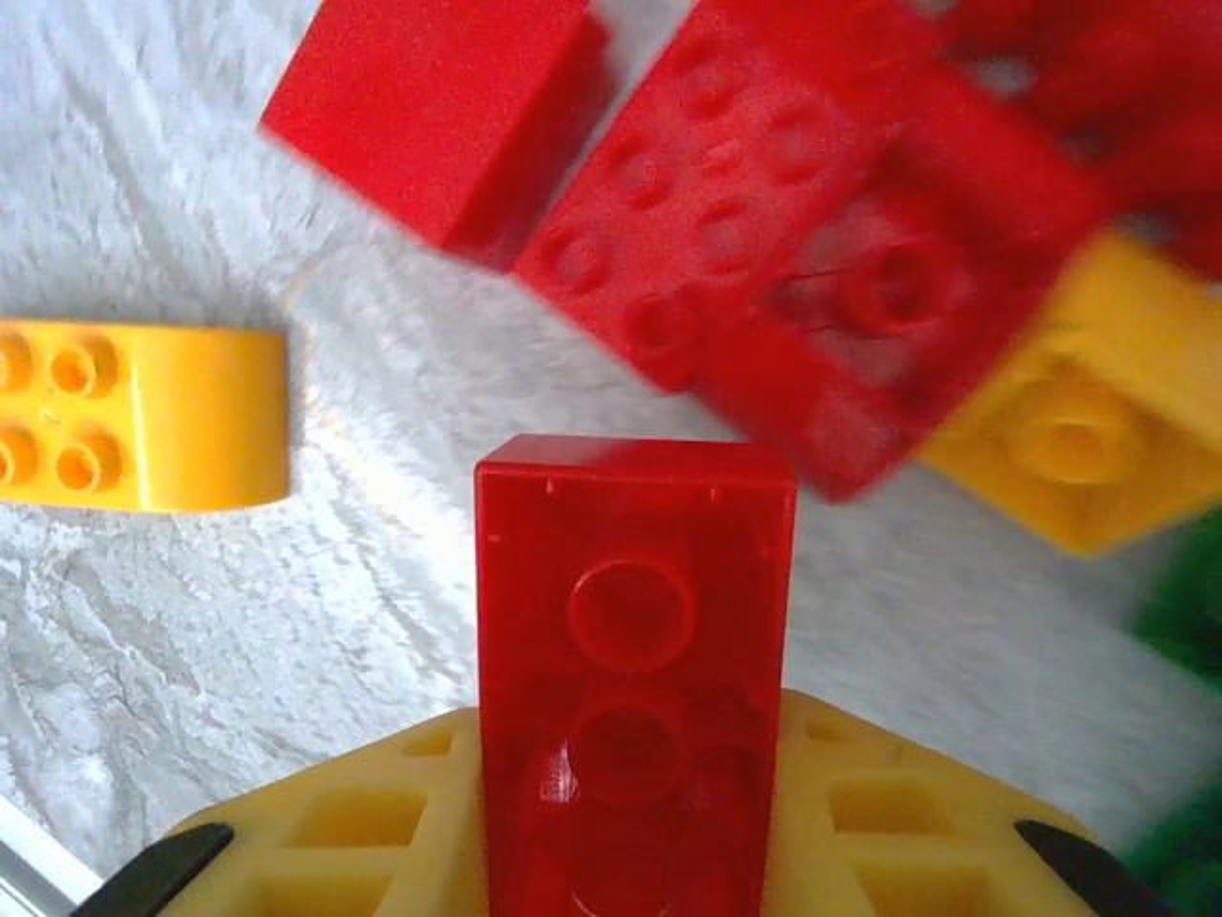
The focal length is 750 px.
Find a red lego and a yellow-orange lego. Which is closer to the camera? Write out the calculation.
Red lego: pixel (634, 558), depth: about 6.9 cm
Yellow-orange lego: pixel (138, 419), depth: about 12.4 cm
Depths: 6.9 < 12.4
Answer: red lego
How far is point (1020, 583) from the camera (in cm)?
12.7
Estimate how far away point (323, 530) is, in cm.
14.3
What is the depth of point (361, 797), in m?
0.071
